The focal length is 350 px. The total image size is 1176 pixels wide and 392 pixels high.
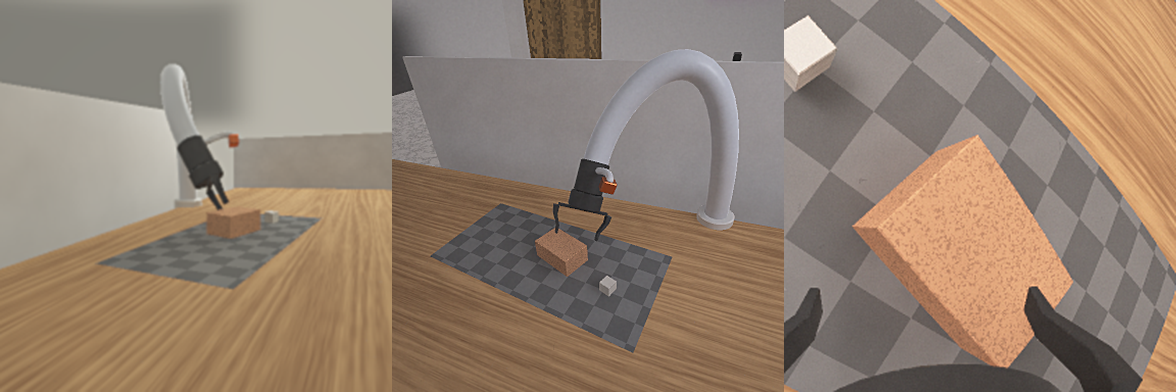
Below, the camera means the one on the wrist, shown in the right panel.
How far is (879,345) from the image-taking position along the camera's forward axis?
0.578ft

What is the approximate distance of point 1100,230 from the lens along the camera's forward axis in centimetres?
28.4

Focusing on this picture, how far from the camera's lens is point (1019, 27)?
9.96 inches

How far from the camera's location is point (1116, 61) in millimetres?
326

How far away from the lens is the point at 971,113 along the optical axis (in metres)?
0.219

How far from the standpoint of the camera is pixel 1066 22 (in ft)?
0.943
